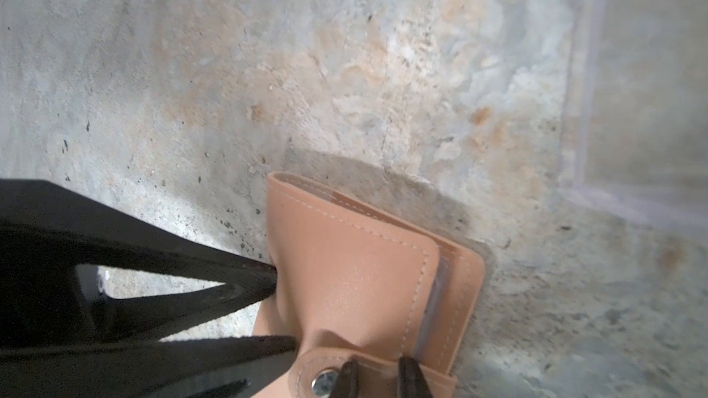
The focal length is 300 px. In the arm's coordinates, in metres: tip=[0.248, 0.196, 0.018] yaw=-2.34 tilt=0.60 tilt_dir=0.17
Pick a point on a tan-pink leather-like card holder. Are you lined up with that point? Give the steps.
Tan-pink leather-like card holder: at (376, 292)
Going straight down, the gripper lands at: (381, 373)
Offset right in the picture ≈ -0.004 m
Offset up in the picture ≈ 0.023 m
Picture right, in the arm's axes = (cos(yaw), sin(yaw)) = (cos(-2.34), sin(-2.34)) = (-0.696, -0.718)
Picture up, in the arm's axes = (-sin(yaw), cos(yaw)) = (0.718, -0.696)
Move = offset right × picture right + offset up × picture up = -0.004 × (-0.696, -0.718) + 0.023 × (0.718, -0.696) = (0.019, -0.013) m
New position = tip + move = (0.248, 0.196) + (0.019, -0.013) = (0.267, 0.183) m
Distance to move = √(0.019² + (-0.013)²) = 0.023 m
Lined up (within 0.02 m)? 0.023 ≥ 0.02, so no
